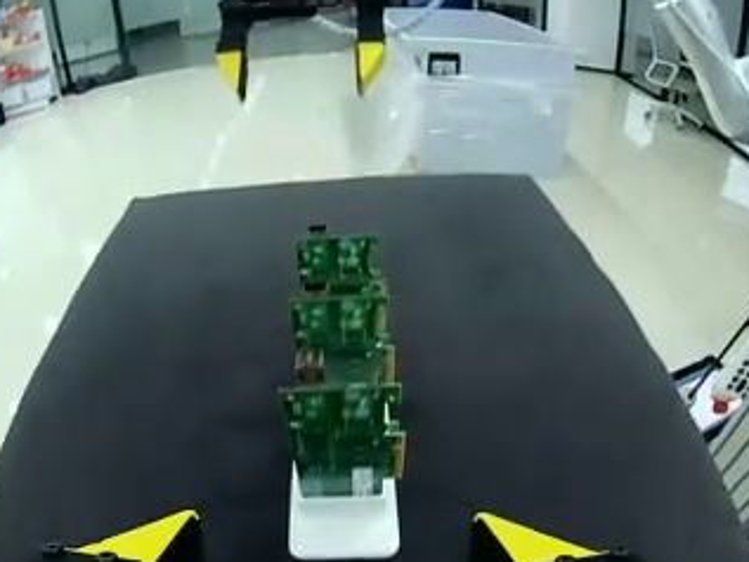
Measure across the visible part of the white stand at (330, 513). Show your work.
Real size ≈ 7.8 cm
Endpoints: (291, 513), (395, 513)
Size in pixels = 395 - 291 = 104 px
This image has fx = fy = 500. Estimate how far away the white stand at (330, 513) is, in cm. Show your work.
Depth = focal length × real size / size in pixels = 500 × 7.8 / 104 = 37.5 cm
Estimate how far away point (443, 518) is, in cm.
35.5
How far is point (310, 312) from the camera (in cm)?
32.2
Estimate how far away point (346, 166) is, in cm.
271.7
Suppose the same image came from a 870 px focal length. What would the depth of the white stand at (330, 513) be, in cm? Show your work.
Depth = focal length × real size / size in pixels = 870 × 7.8 / 104 = 65.2 cm
